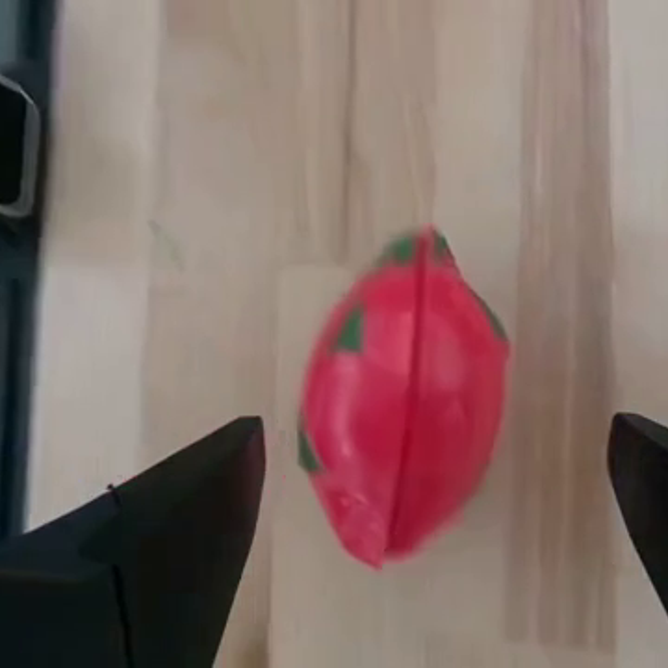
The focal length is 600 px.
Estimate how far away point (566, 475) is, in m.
0.153
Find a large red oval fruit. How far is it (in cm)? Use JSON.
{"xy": [401, 401], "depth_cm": 11.9}
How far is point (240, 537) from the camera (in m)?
0.092
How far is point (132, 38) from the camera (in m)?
0.204
